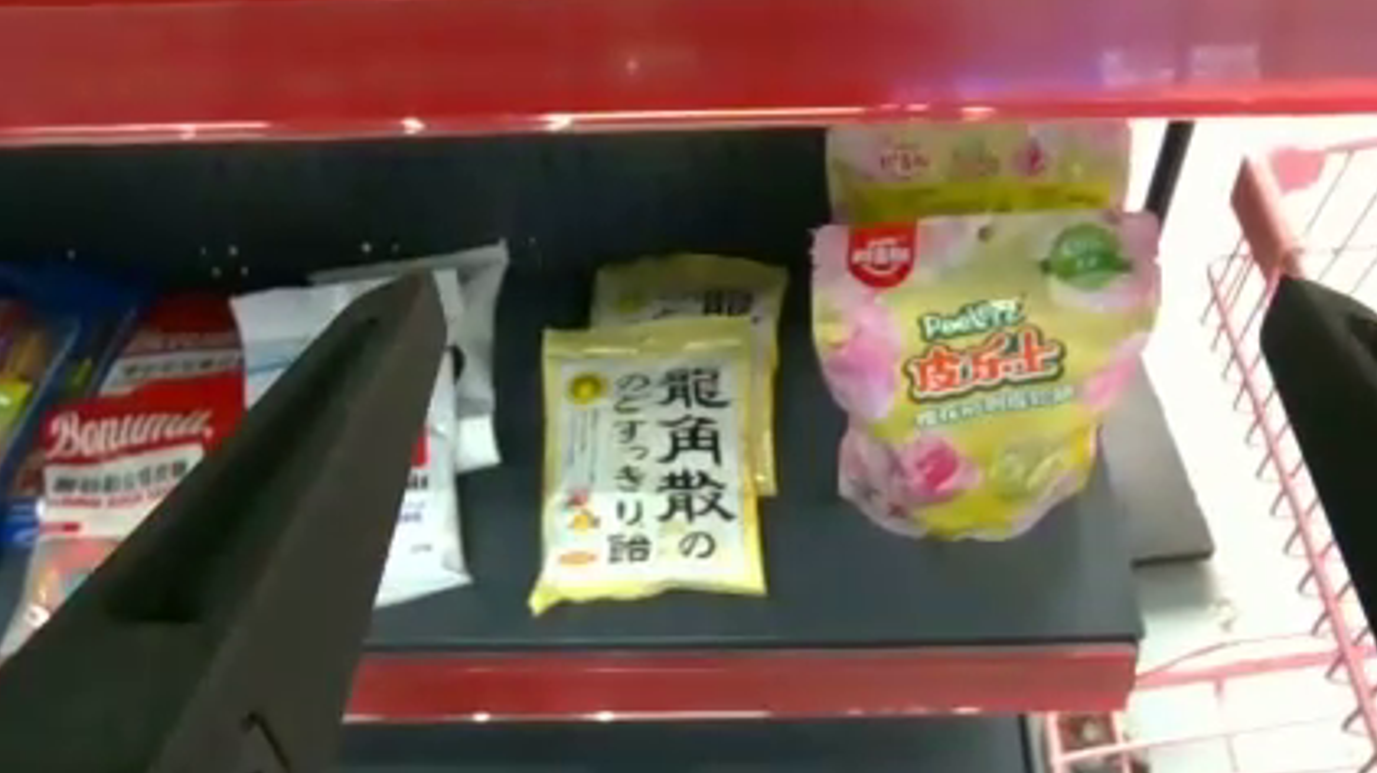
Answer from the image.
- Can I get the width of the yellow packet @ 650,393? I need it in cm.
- Approx. 12 cm
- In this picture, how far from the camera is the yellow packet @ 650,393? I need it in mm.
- Approx. 664 mm
